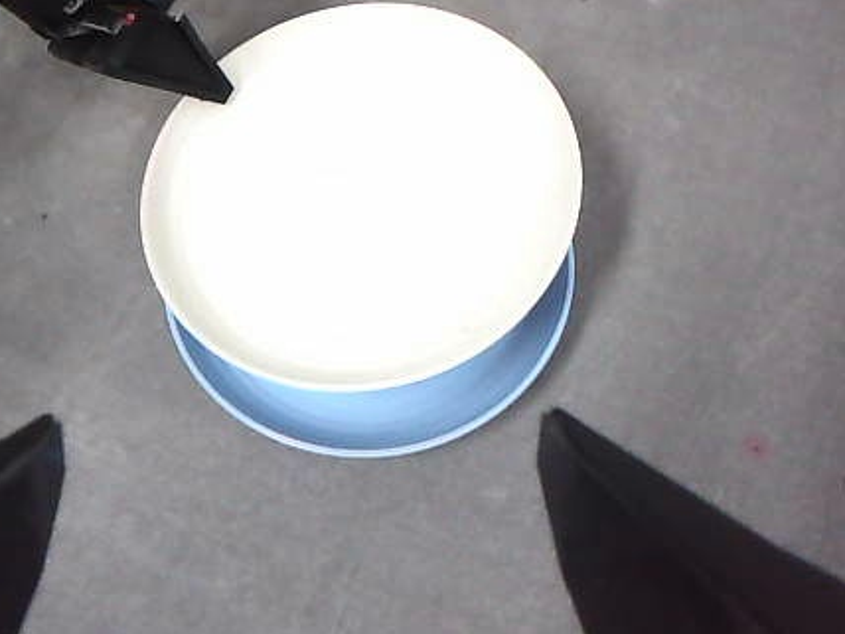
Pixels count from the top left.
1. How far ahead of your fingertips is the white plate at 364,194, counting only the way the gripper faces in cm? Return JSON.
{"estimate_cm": 31}
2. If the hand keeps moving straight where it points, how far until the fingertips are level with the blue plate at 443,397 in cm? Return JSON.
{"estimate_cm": 25}
